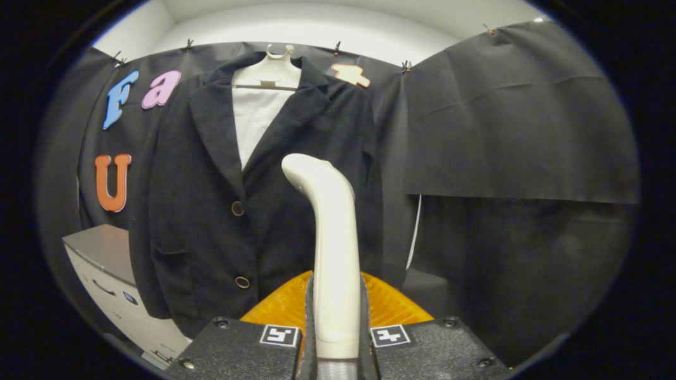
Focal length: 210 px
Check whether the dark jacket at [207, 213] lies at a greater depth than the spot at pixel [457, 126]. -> No.
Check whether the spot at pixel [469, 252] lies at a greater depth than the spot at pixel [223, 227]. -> Yes.
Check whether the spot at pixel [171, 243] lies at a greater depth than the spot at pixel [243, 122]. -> No.
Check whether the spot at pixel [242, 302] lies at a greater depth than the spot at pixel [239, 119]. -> No.
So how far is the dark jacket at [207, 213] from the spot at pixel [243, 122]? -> 0.167 m.
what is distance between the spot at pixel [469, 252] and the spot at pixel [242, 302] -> 0.687 m.
